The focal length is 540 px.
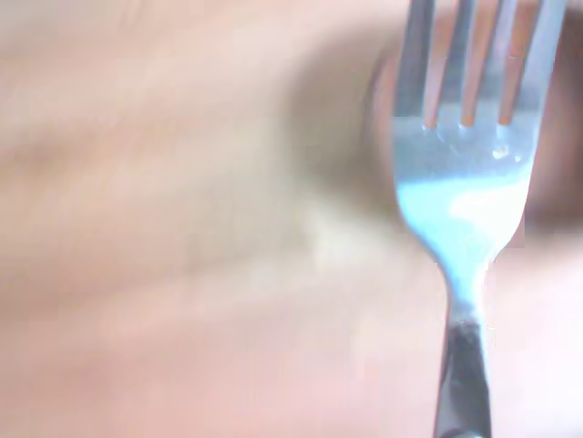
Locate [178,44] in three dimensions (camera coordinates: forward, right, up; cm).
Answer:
(40.1, -8.8, 13.0)

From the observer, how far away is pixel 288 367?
327 mm

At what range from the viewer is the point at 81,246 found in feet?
1.189

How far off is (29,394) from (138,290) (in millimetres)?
89

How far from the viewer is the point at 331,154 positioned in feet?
1.192

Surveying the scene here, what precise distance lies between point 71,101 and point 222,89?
110 millimetres

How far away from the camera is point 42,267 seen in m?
0.361

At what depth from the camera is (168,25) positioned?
40.6 centimetres

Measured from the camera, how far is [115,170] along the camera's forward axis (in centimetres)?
37.5

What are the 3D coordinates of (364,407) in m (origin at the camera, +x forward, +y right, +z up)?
(0.317, 0.038, -0.107)

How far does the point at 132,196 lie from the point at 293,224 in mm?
111

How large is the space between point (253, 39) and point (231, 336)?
21.1cm

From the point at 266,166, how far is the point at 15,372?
20.3 centimetres

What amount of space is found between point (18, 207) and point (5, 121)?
6.9 centimetres

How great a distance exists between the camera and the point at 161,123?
38.2 centimetres

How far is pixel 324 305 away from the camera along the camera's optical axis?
0.335m

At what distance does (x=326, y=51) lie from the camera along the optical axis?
1.273 ft

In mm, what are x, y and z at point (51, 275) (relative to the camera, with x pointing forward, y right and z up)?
(359, -161, -34)
